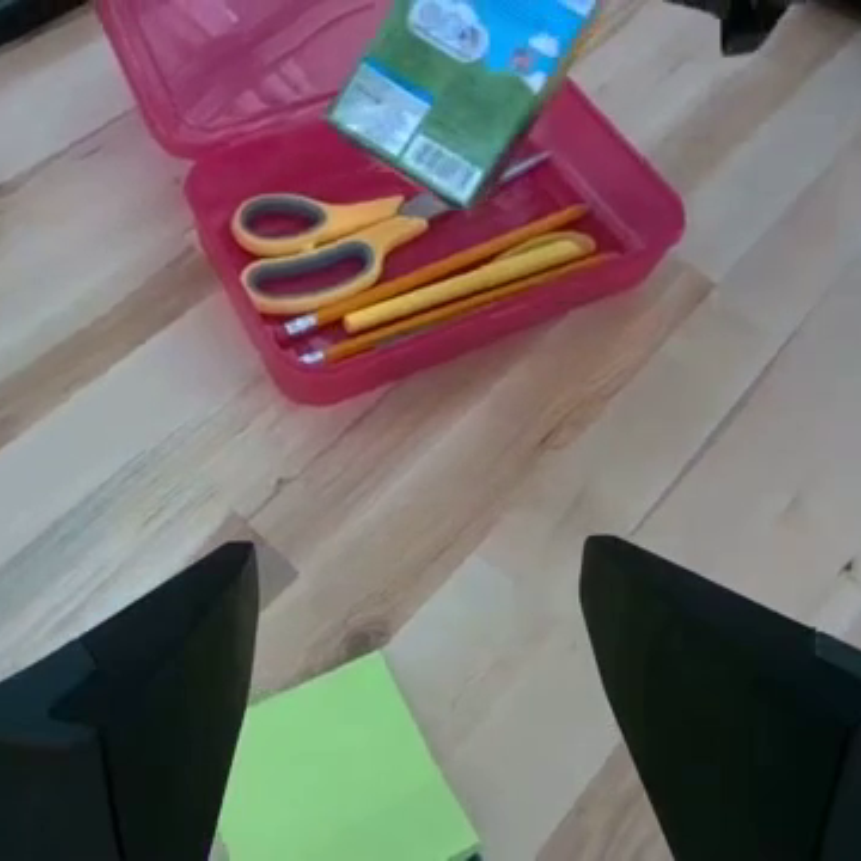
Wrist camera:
As viewed by the camera, the orange pencil at column 324, row 357 sits, relative to the gripper fingers, on the left.
To get to the spot where the yellow-handled scissors at column 350, row 235 is, the orange pencil at column 324, row 357 should go, by the camera's axes, 1.2 cm right, 6.6 cm up and 3.2 cm forward.
